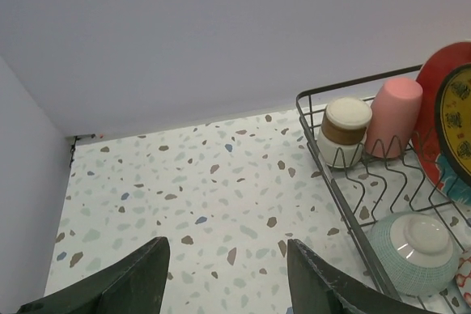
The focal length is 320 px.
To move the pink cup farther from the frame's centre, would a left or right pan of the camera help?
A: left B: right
A: left
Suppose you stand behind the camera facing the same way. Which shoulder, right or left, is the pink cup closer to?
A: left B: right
B: right
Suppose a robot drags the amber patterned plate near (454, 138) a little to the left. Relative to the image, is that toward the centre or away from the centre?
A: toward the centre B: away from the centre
A: toward the centre
